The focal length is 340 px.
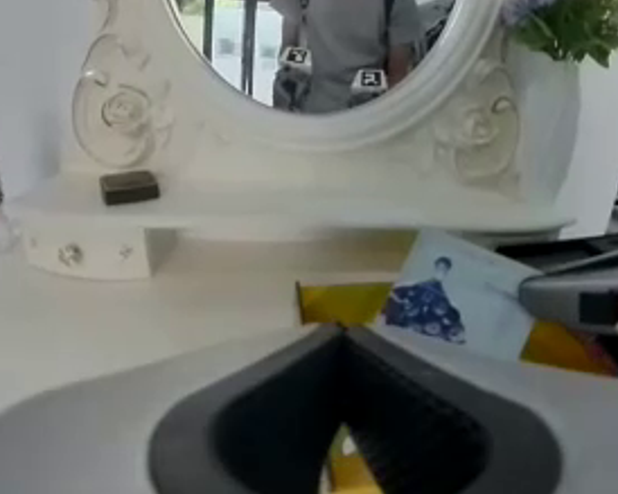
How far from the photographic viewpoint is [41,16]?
1.089 ft

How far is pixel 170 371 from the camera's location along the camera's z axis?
0.084m

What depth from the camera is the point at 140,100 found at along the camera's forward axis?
15.44 inches

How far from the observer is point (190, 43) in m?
0.375

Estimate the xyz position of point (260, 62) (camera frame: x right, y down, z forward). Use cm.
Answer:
(-7.1, -24.7, 41.4)

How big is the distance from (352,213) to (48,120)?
1.435ft

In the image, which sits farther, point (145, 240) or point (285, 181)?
point (285, 181)

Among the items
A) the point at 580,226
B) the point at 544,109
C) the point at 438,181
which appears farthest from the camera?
the point at 580,226

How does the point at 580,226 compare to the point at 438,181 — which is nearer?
the point at 438,181

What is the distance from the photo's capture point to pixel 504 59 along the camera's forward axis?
1.298 feet

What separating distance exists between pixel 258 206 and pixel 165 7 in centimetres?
27.4

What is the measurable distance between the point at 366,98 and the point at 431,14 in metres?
0.160

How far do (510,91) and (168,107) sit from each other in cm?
49.8

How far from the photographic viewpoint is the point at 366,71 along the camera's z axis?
427 mm

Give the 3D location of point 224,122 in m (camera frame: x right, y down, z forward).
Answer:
(-0.113, -0.156, 0.416)

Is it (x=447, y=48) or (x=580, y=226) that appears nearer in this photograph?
(x=447, y=48)

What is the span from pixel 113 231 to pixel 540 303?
0.406m

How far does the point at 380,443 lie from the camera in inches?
3.84

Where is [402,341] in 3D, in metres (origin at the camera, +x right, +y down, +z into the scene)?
(0.027, 0.029, 0.101)

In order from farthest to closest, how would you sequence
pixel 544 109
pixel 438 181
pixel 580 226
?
pixel 580 226
pixel 438 181
pixel 544 109

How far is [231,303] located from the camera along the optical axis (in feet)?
1.280

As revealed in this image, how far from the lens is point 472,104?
0.429 metres

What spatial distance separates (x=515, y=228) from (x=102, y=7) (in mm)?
602
